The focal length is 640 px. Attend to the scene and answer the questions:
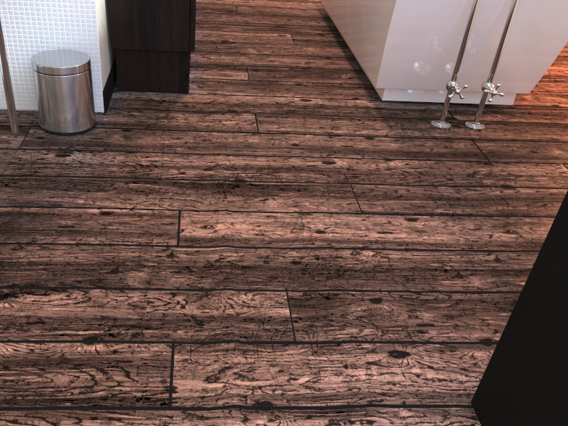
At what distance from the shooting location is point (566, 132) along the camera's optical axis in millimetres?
2926

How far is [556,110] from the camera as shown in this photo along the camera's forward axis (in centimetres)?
316

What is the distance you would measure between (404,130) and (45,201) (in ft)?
5.02

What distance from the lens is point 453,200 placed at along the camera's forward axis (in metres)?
2.30

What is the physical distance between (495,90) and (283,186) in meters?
1.07

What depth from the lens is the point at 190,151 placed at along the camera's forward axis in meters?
2.45

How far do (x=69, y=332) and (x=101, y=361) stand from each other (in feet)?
0.42

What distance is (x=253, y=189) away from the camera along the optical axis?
2238 millimetres

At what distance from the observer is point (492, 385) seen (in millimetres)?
1394

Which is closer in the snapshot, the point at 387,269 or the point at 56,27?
the point at 387,269

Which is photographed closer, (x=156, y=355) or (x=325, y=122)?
(x=156, y=355)

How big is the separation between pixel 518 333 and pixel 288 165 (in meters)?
1.28

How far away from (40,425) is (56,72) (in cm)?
142

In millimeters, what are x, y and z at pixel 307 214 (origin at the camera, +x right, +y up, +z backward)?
(77, -4, -2130)

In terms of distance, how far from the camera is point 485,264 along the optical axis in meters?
1.97

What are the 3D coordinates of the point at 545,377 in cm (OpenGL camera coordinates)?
(47, -30, -119)

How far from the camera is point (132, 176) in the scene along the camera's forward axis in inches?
88.2

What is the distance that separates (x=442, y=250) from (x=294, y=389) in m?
0.77

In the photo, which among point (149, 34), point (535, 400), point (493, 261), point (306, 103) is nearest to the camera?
point (535, 400)

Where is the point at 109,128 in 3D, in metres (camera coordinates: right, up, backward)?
(-0.71, 0.34, -2.56)

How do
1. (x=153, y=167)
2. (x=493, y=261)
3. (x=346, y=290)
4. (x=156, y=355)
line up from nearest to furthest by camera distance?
(x=156, y=355) < (x=346, y=290) < (x=493, y=261) < (x=153, y=167)

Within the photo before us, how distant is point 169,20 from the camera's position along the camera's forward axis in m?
2.74
